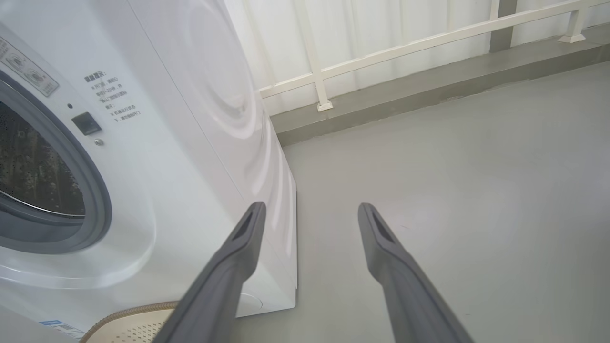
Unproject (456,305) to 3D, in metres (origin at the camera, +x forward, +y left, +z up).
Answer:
(0.426, -0.287, -0.217)

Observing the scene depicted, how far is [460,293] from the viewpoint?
1.437ft

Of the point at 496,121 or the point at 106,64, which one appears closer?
the point at 106,64

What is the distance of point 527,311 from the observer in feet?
1.254

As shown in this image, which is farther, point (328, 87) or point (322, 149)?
point (328, 87)

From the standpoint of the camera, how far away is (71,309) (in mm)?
463

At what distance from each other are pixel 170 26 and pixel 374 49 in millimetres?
1023

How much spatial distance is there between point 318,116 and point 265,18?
1.532 ft

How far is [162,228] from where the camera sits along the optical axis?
0.323 m

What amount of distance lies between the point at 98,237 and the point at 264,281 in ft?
0.900

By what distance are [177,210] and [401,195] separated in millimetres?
585

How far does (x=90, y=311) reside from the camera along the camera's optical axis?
1.542ft

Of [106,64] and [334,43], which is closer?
[106,64]

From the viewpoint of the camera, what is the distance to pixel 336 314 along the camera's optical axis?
480mm

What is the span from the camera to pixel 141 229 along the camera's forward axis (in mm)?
348

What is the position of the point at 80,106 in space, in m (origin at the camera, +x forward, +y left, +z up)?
(0.239, 0.236, 0.088)

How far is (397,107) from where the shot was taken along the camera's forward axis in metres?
1.029
